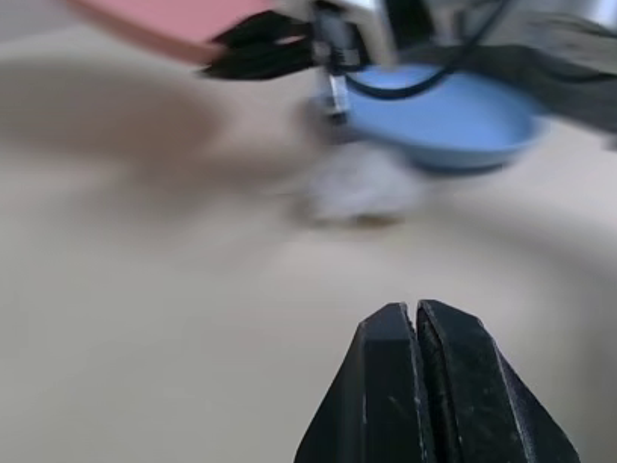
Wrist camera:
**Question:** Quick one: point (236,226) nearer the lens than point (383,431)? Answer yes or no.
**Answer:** no

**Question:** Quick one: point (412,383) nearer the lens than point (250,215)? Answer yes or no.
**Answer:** yes

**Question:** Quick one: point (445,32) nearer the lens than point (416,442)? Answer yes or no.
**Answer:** no

